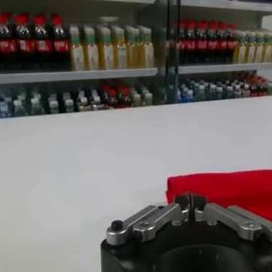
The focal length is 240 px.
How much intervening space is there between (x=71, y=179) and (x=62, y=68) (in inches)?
41.04

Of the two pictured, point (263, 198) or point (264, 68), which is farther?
point (264, 68)

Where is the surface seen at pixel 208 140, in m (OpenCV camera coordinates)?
(0.127, 0.008, 0.410)

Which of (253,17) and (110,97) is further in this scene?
(253,17)

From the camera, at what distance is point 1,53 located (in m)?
1.174

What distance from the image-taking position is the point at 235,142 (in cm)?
40.4

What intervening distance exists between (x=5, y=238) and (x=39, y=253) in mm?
42

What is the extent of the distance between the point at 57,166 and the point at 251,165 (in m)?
0.278

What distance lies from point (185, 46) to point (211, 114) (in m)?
0.964

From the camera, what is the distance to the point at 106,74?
128.5 centimetres

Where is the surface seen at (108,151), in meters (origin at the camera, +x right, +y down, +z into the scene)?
(-0.041, 0.025, 0.389)

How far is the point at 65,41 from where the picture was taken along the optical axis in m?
1.213

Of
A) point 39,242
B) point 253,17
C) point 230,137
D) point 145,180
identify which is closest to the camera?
point 39,242

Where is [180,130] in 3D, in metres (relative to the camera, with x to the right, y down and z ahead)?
(0.084, -0.010, 0.453)

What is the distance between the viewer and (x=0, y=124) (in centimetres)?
49.5

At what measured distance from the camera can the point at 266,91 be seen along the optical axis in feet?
5.320

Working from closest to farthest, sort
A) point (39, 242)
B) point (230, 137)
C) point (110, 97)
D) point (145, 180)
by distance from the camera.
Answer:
point (39, 242) < point (145, 180) < point (230, 137) < point (110, 97)

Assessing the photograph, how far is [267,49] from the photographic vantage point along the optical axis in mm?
1508

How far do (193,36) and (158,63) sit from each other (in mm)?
273

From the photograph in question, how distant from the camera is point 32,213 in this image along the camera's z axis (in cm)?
27.8

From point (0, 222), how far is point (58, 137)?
0.633 feet

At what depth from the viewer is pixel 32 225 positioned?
10.31 inches
